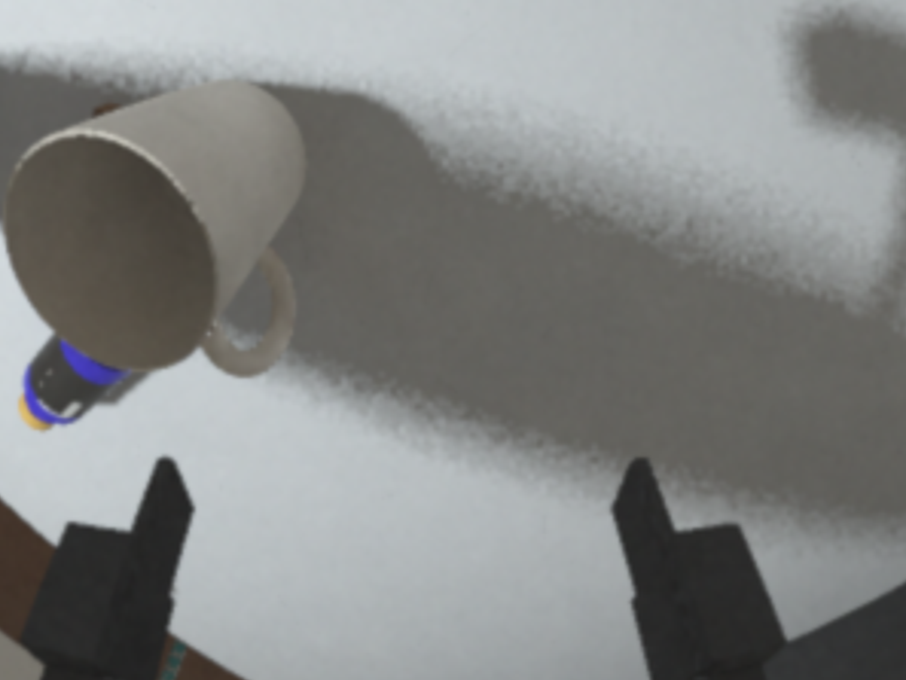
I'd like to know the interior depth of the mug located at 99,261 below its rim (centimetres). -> 10.2cm.
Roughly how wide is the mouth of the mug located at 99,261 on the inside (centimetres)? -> 7.8cm.
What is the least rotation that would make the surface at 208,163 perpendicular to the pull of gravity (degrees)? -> 88 deg.
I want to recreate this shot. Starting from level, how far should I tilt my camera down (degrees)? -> 56 deg.
